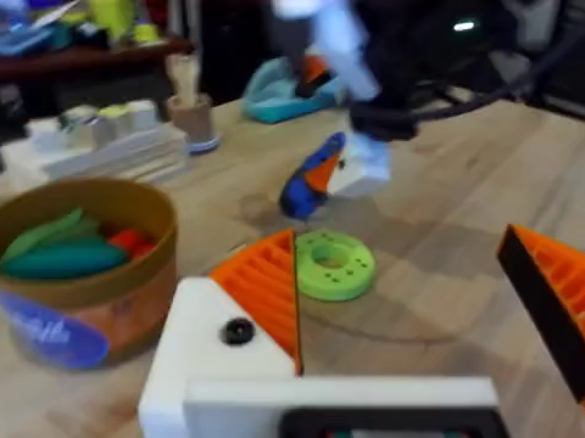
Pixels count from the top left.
### Guess how far the spot at <362, 324> is from the lens.
A. 0.590 m
B. 0.390 m
B

### How far away does the spot at <304, 172> sit from the point where this was shot?
A. 1.347 m
B. 0.847 m
C. 2.144 m
D. 0.532 m
D

### In terms of distance to the camera, which is greater: the spot at <144, 20> or the spot at <413, 213>?
A. the spot at <144, 20>
B. the spot at <413, 213>
A

### Need to know the nearer one: the spot at <43, 273> or the spot at <480, 186>.
A. the spot at <43, 273>
B. the spot at <480, 186>
A

### What's the straight distance from the spot at <480, 186> over to the spot at <144, 20>?
A. 1.412 m
B. 2.091 m
C. 0.953 m
A

### What's the range from the camera to the spot at <352, 189>?
A. 0.405 m
B. 0.252 m
A

